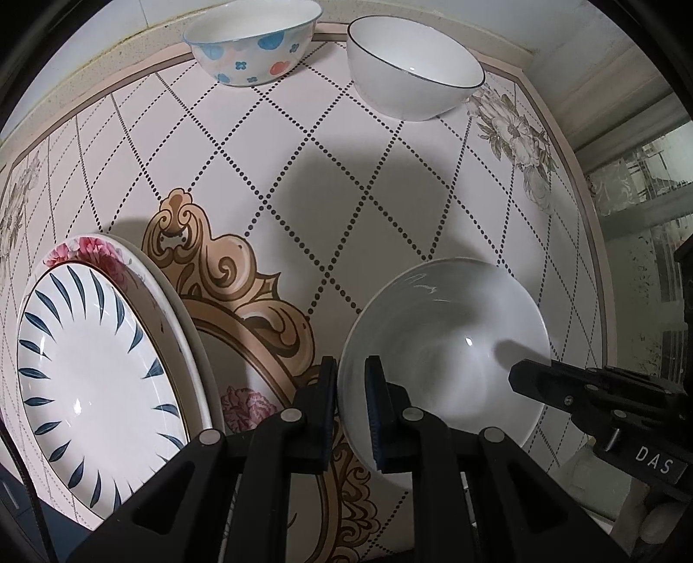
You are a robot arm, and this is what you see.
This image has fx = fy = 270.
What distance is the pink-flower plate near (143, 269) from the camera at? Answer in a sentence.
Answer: In this image, the depth of the pink-flower plate near (143, 269) is roughly 107 mm.
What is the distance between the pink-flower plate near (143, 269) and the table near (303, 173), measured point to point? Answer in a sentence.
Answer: The segment joining the pink-flower plate near (143, 269) and the table near (303, 173) has a length of 120 mm.
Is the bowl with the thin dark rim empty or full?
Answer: Empty
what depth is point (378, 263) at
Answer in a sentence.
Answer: Measured from the camera, point (378, 263) is 171 mm away.
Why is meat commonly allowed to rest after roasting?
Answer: Resting allows the juices to settle within the meat, so that less liquid is lost when it is carved.
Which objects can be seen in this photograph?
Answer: Bowls, stacked plates, a patterned table and black grippers
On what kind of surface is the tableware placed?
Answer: It is placed on a table with a pale covering patterned with dotted diamonds, flowers and brown scrollwork.
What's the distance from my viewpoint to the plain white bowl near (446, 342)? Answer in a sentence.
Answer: In this image, the depth of the plain white bowl near (446, 342) is roughly 154 mm.
